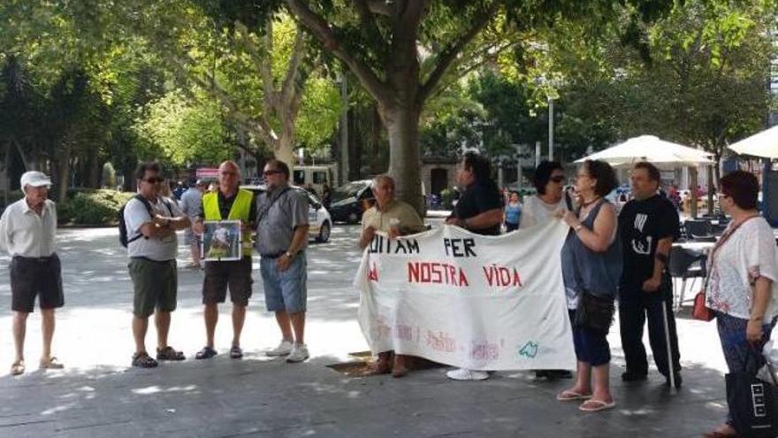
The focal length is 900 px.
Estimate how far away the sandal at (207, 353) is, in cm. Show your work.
Edges: (194, 356), (216, 351)
Actual size: about 21.0 cm
Size in the image = sqrt((216 - 194)^2 + (356 - 351)^2) = 23 px
Distance from the camera = focal length * actual size / size in the image = 900 * 21.0 / 23 = 821.7 cm
